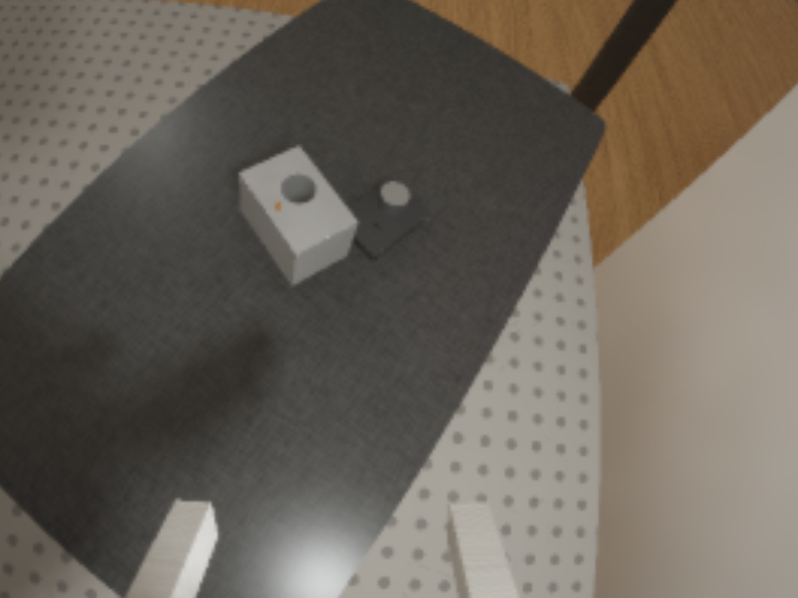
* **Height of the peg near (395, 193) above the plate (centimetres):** 1.7
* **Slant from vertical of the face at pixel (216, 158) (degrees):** 90
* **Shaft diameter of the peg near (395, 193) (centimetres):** 2.5
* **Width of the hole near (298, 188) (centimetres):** 2.8
